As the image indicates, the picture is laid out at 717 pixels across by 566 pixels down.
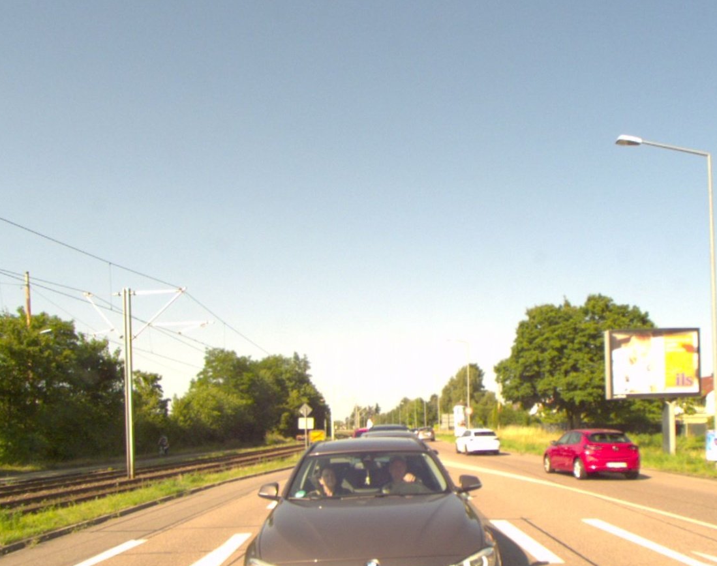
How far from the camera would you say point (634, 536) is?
7848 millimetres

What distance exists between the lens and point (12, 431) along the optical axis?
3117 cm

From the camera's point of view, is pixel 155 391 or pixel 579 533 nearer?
pixel 579 533

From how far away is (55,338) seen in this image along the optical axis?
36688mm

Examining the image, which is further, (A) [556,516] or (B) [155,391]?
(B) [155,391]

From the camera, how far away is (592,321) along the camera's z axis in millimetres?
57433

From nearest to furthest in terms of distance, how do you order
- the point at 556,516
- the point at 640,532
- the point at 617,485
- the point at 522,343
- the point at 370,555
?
the point at 370,555, the point at 640,532, the point at 556,516, the point at 617,485, the point at 522,343

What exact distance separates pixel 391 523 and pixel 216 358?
232ft

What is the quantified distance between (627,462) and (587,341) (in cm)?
5041

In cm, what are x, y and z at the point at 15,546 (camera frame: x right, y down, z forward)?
(-518, 394, 849)

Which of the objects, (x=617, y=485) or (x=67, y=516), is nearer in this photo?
(x=67, y=516)

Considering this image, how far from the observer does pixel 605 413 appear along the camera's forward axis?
65.0m

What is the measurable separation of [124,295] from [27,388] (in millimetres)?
13166

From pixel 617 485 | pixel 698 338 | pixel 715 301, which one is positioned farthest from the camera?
pixel 698 338

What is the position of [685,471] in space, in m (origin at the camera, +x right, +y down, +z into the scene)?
(10.07, 5.68, 16.97)

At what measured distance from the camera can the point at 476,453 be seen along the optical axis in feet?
95.3

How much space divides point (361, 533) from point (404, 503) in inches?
35.0

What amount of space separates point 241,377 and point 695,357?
56.0 metres

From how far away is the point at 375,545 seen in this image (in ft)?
12.2

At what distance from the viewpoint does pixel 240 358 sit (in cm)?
7292

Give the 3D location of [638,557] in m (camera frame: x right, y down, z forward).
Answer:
(3.47, 3.33, 6.60)

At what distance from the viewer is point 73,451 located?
118 feet

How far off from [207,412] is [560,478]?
48.0 metres
